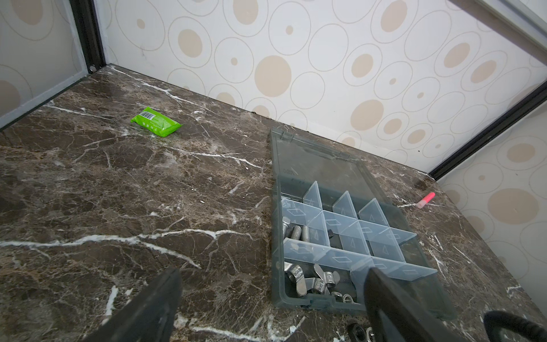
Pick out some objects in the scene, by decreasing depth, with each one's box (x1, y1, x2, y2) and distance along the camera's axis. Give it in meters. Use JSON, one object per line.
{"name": "green packet", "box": [131, 107, 182, 137], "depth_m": 0.367}
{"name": "metal cylinder", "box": [302, 225, 310, 242], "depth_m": 0.330}
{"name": "metal cylinder", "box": [291, 225, 302, 240], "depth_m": 0.328}
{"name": "metal cylinder", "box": [282, 216, 291, 239], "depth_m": 0.323}
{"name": "clear plastic organizer box", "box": [281, 181, 437, 304], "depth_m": 0.311}

